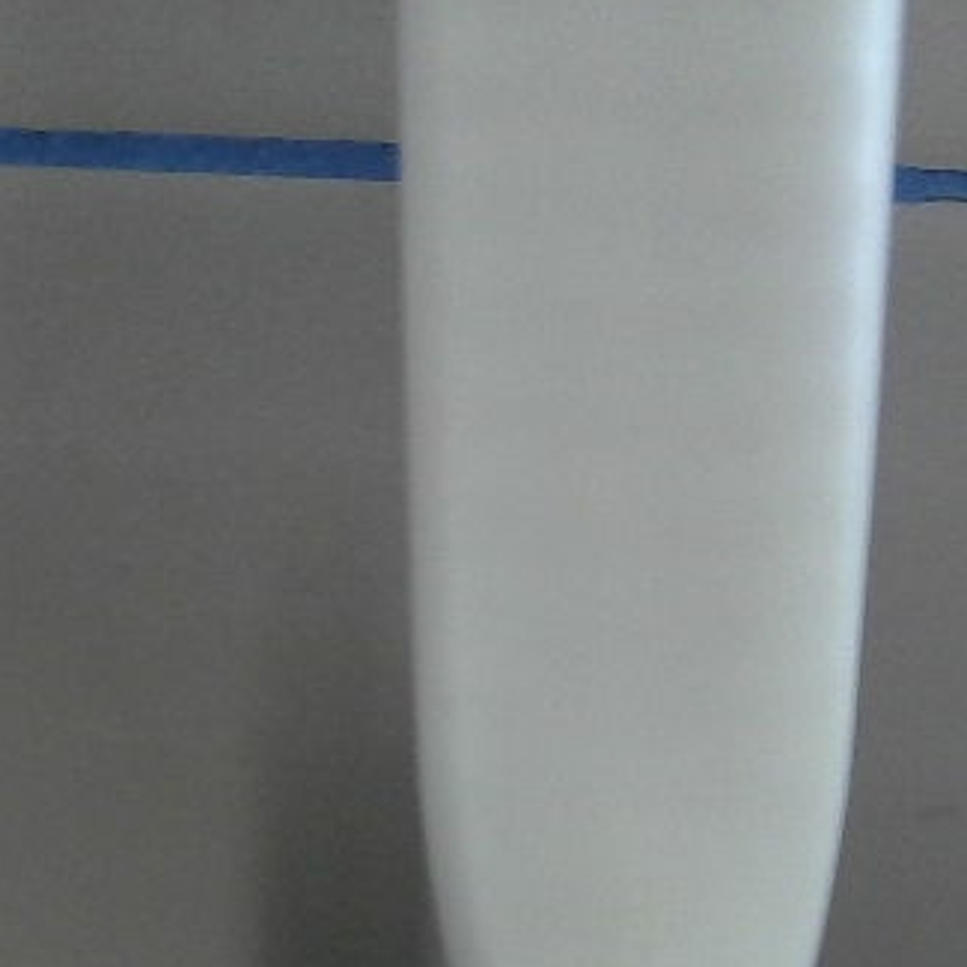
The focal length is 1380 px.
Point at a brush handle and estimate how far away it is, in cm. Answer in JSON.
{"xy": [653, 153], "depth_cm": 11.0}
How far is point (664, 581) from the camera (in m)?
0.115
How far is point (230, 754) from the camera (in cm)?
39.5
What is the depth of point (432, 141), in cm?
11.7
